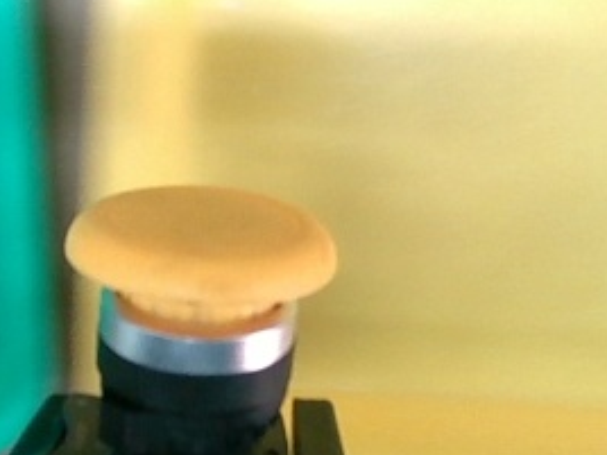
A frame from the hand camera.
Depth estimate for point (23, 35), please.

The distance from the camera to point (23, 35) is 247 millimeters.

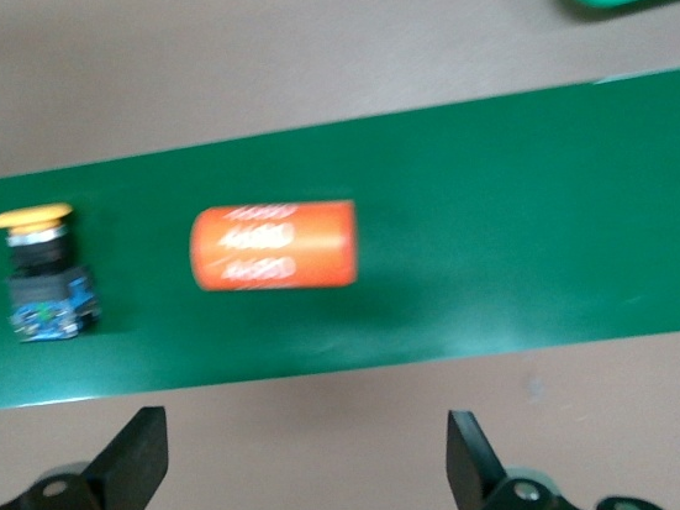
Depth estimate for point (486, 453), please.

The distance from the camera to point (486, 453) is 121 millimeters.

